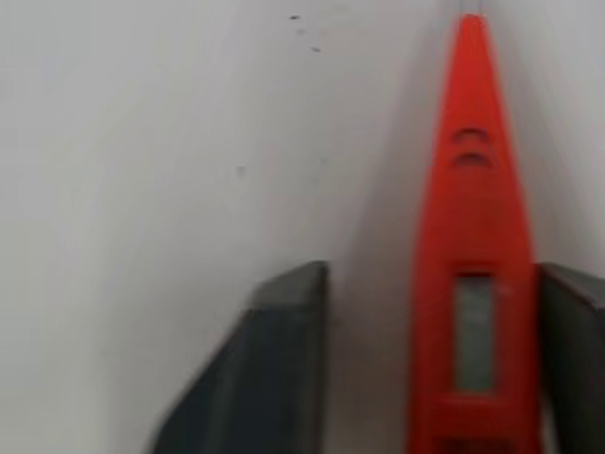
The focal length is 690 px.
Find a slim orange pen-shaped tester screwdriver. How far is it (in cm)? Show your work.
Pixel: (467, 338)
Edges: (411, 302), (534, 302)
Apparent size = 534 − 411 = 123 px
Actual size ≈ 1.7 cm
Depth = focal length × actual size / apparent size = 690 × 1.7 / 123 = 9.5 cm
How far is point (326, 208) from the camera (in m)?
0.110
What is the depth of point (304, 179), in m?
0.112
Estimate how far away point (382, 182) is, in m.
0.111
